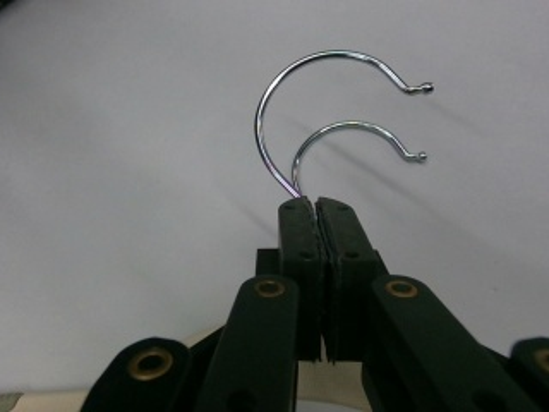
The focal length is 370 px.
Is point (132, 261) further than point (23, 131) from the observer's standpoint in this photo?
No

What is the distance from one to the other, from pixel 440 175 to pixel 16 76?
212 millimetres

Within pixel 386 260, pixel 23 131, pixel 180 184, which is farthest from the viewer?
pixel 23 131

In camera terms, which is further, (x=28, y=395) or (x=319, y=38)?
(x=319, y=38)

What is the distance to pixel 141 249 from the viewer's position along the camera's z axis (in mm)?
151

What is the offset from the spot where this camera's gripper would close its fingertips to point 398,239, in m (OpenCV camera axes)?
(0.035, 0.006, 0.025)

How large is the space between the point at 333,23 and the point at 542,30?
9.1 cm

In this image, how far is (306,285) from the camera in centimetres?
7.8

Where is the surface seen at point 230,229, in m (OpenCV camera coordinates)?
(-0.017, 0.009, 0.148)

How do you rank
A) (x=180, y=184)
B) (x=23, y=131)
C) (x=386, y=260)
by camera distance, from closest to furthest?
(x=386, y=260) → (x=180, y=184) → (x=23, y=131)

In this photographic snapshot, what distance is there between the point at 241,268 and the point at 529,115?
0.13 meters

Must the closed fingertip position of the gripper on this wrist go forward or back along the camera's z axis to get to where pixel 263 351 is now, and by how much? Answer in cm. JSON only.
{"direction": "back", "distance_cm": 5.8}

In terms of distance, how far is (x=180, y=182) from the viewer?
0.522 ft

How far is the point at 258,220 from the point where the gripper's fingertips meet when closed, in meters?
0.04

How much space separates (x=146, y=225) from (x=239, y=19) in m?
0.11

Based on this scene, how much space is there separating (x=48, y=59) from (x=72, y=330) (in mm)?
141

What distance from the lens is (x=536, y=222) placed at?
13.2 centimetres

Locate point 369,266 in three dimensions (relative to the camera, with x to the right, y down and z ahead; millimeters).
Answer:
(19, 12, 76)

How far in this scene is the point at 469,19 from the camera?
0.545 feet

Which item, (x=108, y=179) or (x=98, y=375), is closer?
(x=98, y=375)

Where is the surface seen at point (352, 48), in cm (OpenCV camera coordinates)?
(3.6, -7.2, 17.0)

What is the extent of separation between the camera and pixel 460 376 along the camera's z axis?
0.05m

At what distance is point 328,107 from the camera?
16.1 centimetres

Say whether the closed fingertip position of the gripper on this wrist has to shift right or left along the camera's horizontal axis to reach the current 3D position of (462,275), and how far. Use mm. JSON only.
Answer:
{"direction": "right", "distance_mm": 55}

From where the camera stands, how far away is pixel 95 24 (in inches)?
7.87

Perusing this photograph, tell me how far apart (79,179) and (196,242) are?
6.5 cm

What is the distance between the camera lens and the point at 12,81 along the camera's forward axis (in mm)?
194
